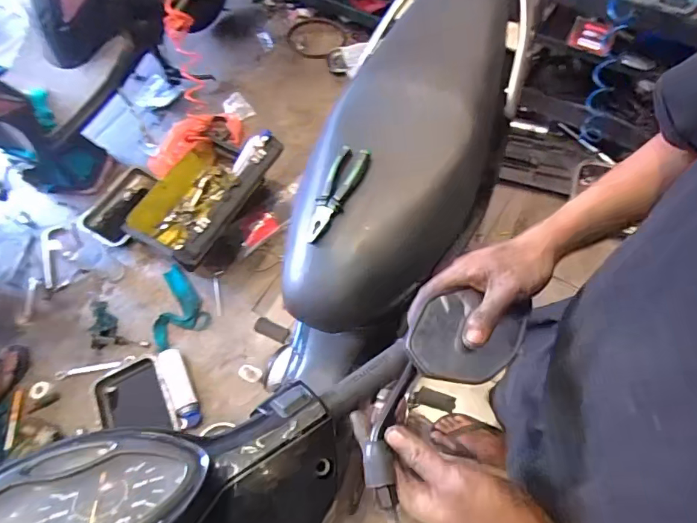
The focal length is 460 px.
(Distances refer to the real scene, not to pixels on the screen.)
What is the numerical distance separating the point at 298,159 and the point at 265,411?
161.7 cm

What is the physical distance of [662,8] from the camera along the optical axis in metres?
1.214

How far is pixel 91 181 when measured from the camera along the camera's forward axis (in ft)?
6.878

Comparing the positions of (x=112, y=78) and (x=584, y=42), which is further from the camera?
(x=112, y=78)

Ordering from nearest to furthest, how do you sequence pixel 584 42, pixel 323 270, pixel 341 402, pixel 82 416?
pixel 341 402 → pixel 323 270 → pixel 584 42 → pixel 82 416

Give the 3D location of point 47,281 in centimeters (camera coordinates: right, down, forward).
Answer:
(-112.8, 7.4, 183.9)

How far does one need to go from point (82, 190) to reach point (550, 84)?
2016 mm

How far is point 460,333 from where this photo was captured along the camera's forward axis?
38.4cm

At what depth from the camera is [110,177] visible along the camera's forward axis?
6.943 feet

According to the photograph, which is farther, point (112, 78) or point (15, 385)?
point (112, 78)

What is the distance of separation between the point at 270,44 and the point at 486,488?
2.702 metres

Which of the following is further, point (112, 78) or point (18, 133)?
point (112, 78)

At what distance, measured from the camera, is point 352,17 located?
248.6 cm

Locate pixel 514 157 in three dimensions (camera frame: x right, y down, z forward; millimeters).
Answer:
(628, -393, 1694)

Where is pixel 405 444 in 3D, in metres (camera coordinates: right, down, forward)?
(0.043, 0.137, 0.341)

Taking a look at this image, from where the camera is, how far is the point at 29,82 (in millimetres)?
2023

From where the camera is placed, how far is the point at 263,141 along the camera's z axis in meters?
1.518

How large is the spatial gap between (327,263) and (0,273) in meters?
1.947

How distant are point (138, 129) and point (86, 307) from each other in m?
0.845

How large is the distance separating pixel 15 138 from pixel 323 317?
1690 mm

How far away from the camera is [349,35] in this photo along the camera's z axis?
238.3cm

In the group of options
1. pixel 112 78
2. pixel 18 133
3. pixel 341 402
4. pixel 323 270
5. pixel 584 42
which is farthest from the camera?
pixel 112 78

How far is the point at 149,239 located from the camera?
5.666 ft
